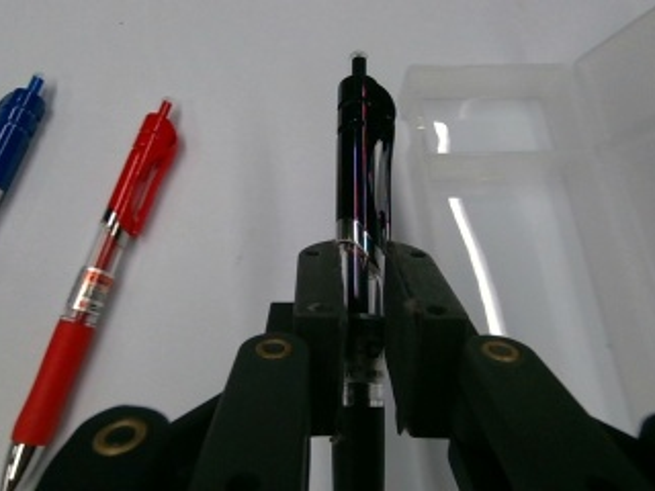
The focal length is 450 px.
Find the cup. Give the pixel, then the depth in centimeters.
I can't see the cup here.
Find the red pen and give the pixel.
(103, 269)
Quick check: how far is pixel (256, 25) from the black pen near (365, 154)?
13.5 cm
